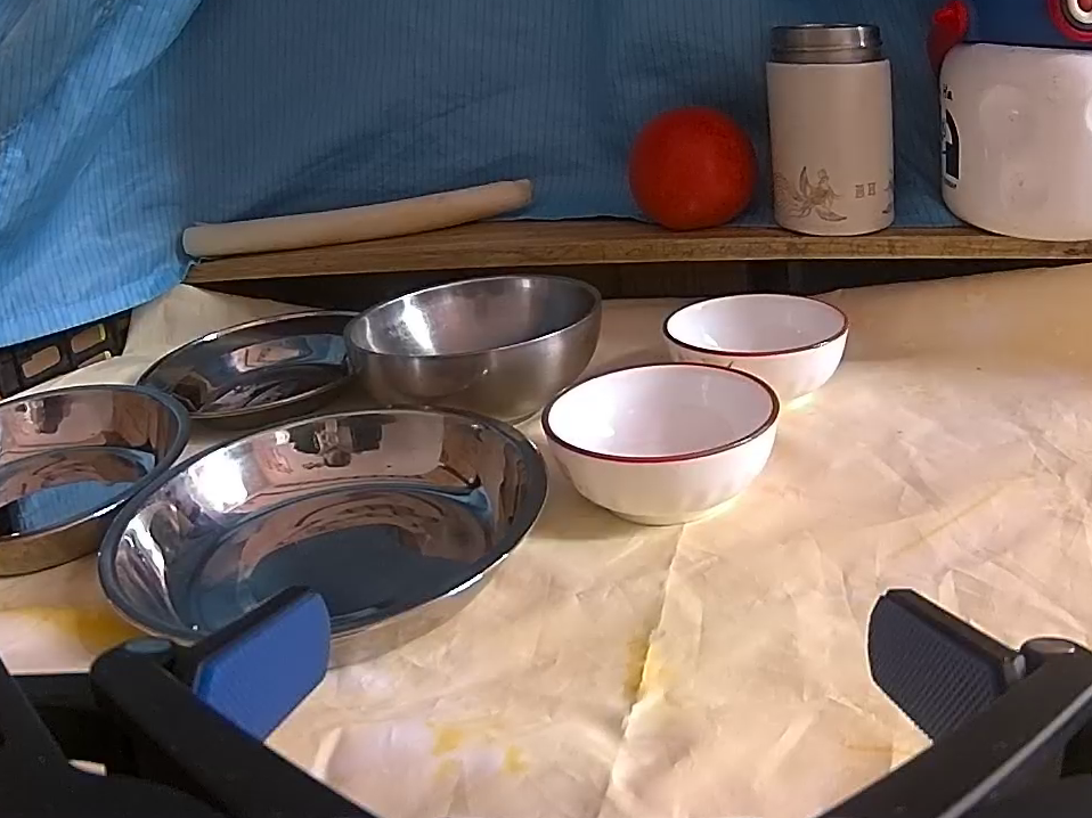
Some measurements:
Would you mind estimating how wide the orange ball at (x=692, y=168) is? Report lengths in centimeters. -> 7.0 cm
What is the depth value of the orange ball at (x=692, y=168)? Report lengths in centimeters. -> 43.7 cm
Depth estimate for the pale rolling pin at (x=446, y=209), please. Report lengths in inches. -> 19.9 in
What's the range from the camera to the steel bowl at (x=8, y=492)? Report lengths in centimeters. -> 33.9 cm
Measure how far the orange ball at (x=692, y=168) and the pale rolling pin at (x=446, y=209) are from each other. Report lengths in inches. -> 6.3 in
